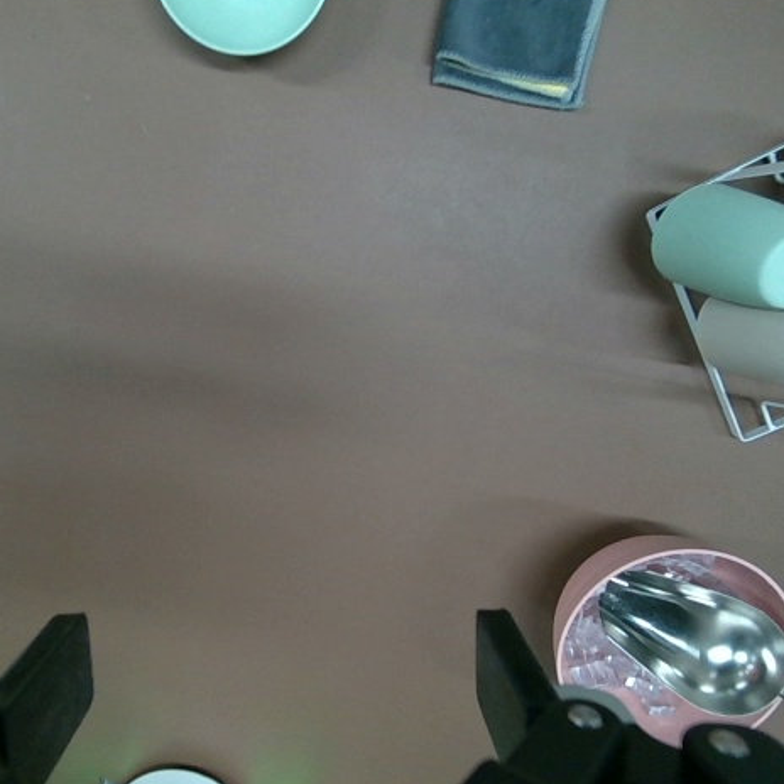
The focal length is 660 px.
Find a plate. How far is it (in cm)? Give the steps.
Position in the image: (240, 16)
Edge pixels: (171, 15), (315, 15)
Size in pixels = 315 − 171 = 144 px
True size ≈ 10.9 cm
Distance = focal length × true size / size in pixels = 660 × 10.9 / 144 = 50.0 cm
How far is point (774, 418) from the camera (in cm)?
57.7
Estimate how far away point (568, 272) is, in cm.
56.1
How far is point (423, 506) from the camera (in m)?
0.612
